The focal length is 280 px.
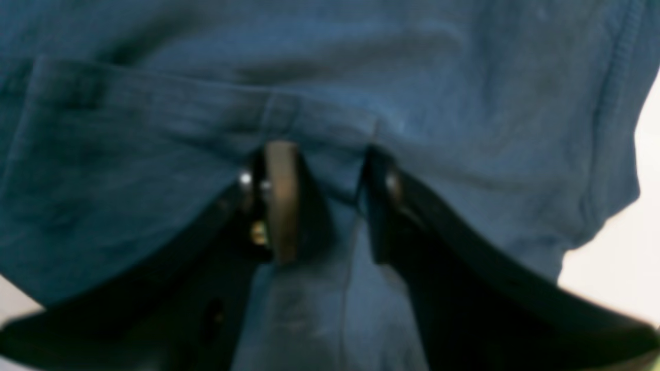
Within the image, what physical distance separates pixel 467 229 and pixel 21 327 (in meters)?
0.089

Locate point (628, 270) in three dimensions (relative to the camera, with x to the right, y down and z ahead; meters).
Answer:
(0.147, 0.042, 0.137)

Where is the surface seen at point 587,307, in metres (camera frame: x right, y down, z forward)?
(0.045, 0.021, 0.048)

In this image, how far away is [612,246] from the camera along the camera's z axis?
0.437 ft

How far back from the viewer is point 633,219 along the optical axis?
0.431ft

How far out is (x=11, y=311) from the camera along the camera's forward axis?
0.104 m

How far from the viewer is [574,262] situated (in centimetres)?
13.0

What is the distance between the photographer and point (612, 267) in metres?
0.135

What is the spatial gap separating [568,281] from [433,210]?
0.361 ft

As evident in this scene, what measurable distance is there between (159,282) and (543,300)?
0.071m

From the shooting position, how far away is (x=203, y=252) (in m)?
0.064

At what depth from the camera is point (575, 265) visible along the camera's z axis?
0.132m

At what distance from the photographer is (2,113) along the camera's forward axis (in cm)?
9.5

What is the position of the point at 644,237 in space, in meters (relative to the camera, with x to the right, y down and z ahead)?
(0.152, 0.025, 0.134)

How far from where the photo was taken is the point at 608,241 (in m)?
0.133
